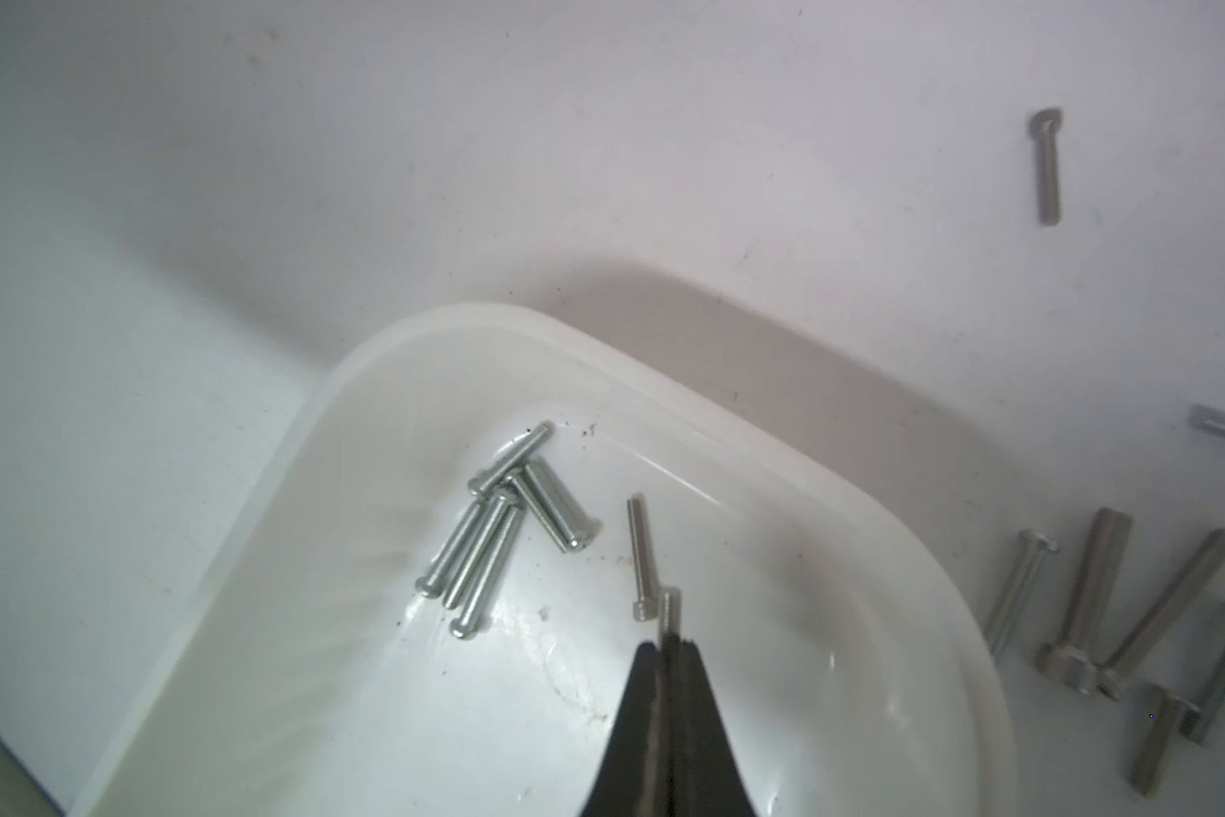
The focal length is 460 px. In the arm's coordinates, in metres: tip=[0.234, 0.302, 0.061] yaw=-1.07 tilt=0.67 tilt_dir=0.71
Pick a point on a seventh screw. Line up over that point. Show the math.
Seventh screw: pixel (669, 608)
Where the gripper would land: (655, 668)
Error right in the picture ~ -0.004 m
Error up in the picture ~ 0.002 m
Picture right, in the arm's axes = (cos(yaw), sin(yaw)) = (cos(-1.07), sin(-1.07)) = (0.480, -0.877)
Picture up, in the arm's axes = (-sin(yaw), cos(yaw)) = (0.877, 0.480)
Move = error right * picture right + error up * picture up = -0.004 * (0.480, -0.877) + 0.002 * (0.877, 0.480) = (0.000, 0.004) m
New position = tip + move = (0.234, 0.302) + (0.000, 0.004) = (0.234, 0.306) m
Distance to move = sqrt(0.000**2 + 0.004**2) = 0.004 m
Lined up already (within 0.02 m)? 0.004 < 0.02, so yes
